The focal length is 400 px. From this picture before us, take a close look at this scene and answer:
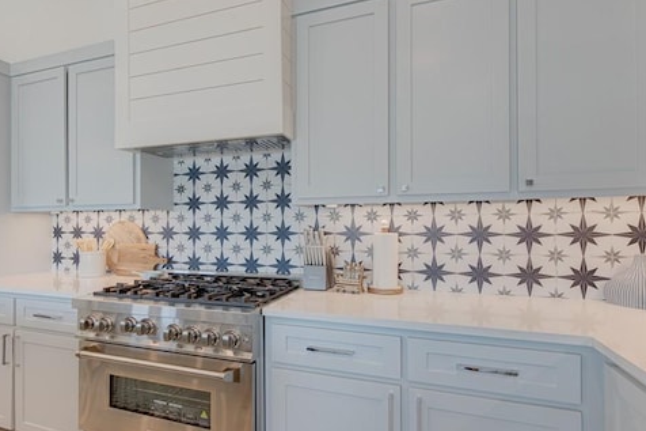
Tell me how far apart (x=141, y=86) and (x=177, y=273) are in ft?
3.62

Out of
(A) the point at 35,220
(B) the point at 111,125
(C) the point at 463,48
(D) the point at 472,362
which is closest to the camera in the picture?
(D) the point at 472,362

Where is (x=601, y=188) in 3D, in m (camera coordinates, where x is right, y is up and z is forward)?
(1.05, 0.10, 1.62)

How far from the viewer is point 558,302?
182cm

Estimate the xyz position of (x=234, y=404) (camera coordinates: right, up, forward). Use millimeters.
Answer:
(-373, -780, 1594)

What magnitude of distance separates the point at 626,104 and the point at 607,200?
0.47 metres

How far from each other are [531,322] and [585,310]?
0.38 metres

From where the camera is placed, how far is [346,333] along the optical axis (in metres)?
1.53

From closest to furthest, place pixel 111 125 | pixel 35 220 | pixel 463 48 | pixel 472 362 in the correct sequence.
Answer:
pixel 472 362 → pixel 463 48 → pixel 111 125 → pixel 35 220

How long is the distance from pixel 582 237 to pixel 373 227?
936mm

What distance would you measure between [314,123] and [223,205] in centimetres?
84

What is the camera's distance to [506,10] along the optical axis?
67.2 inches

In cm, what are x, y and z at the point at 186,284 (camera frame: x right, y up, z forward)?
(-73, -37, 205)

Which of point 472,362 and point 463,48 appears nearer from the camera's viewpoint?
point 472,362

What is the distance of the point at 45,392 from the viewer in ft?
6.54

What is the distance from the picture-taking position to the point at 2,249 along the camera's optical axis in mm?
2471

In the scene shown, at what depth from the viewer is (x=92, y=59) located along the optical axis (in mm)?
2318

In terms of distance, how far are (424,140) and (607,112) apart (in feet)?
2.16

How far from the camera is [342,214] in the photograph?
2213 mm

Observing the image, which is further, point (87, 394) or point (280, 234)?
point (280, 234)

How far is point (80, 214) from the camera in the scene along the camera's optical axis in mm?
2721

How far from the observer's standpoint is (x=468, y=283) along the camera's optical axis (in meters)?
2.02
